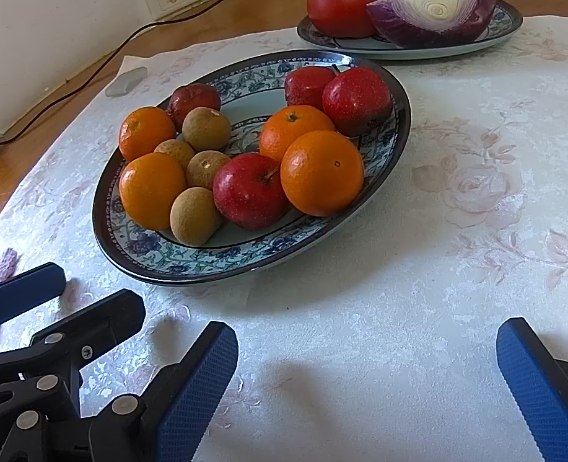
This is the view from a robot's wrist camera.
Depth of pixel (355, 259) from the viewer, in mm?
145 millimeters
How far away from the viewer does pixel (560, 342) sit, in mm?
98 millimeters
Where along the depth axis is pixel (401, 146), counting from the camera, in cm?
14.8 centimeters
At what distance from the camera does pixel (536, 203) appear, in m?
0.133 meters
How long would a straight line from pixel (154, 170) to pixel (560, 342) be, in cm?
17.5 centimeters
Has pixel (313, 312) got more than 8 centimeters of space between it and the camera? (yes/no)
Yes
